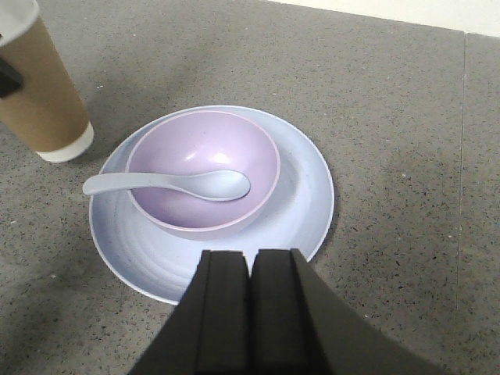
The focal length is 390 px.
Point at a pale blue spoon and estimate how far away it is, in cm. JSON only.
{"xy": [168, 183], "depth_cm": 33.3}
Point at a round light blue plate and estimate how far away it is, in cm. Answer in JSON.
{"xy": [305, 196], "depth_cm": 37.5}
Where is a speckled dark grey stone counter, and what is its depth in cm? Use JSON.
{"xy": [391, 94], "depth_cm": 47.9}
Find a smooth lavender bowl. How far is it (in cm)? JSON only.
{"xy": [196, 149], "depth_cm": 39.1}
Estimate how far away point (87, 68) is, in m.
0.528
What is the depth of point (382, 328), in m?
0.307
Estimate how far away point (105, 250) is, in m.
0.331
